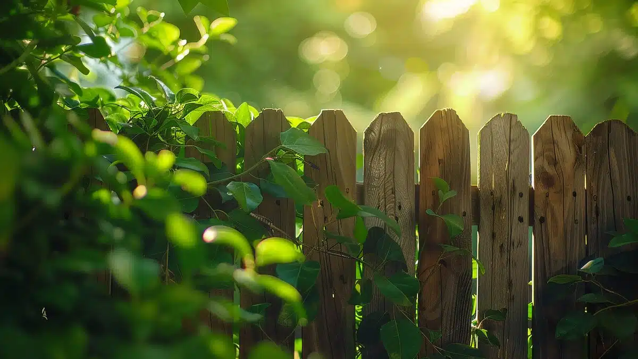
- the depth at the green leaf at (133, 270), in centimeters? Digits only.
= 79.9
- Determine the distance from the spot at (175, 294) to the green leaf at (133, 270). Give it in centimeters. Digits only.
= 5.9
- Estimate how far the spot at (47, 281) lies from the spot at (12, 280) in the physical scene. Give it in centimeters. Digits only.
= 4.8
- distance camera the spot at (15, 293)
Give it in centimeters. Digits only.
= 86.2
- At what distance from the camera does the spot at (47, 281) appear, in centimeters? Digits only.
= 85.7
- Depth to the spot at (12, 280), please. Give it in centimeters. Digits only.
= 85.9
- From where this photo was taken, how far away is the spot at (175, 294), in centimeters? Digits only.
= 80.8
